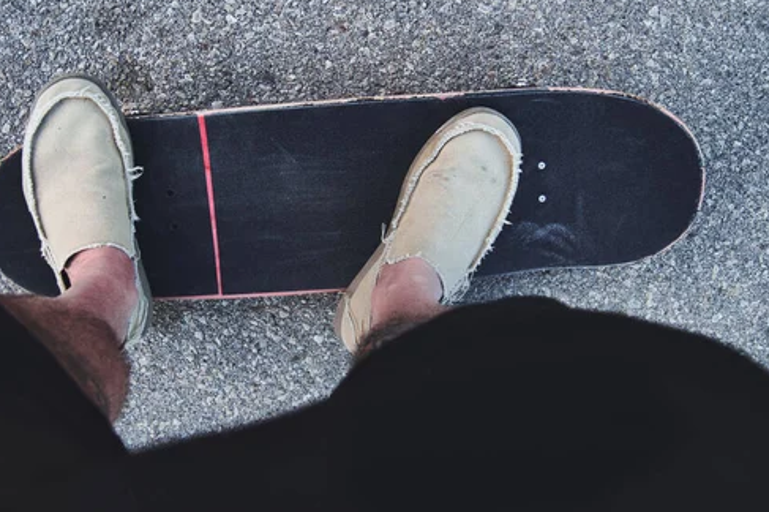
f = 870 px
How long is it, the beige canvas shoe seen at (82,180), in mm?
close to 285 mm
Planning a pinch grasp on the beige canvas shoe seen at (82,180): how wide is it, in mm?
Maybe 123 mm.
